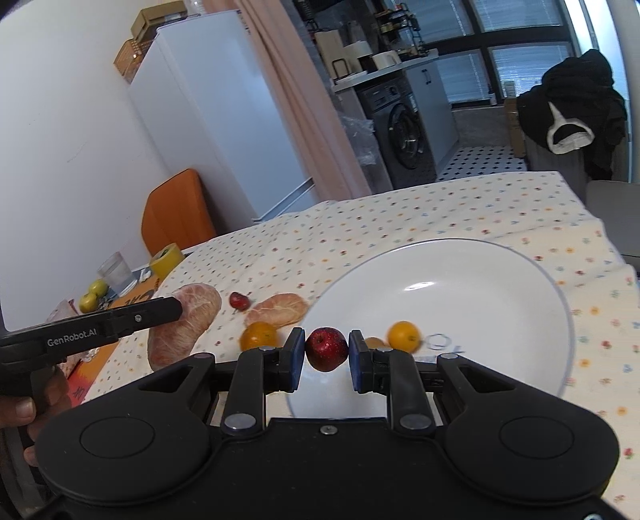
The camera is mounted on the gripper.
I'm curious how wide the pink peeled citrus segment at x=281, y=309 is. Use millimeters. Leave out the unit. 35
Depth estimate for the small red fruit at x=325, y=345, please. Use millimeters. Leave out the unit. 125
Work out whether the yellow tape roll or the white plate at x=479, y=300 is the more distant one. yellow tape roll
